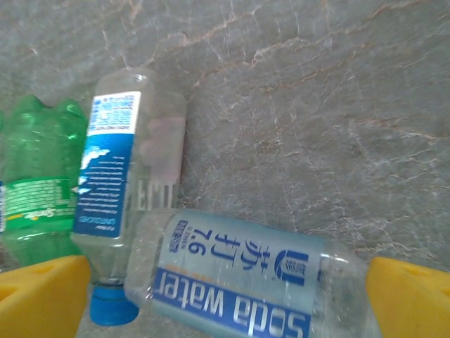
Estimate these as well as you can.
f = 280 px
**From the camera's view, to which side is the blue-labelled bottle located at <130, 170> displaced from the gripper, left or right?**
Left

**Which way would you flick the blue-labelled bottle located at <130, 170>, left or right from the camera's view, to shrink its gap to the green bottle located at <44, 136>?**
Left

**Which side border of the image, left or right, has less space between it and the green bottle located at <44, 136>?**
Left

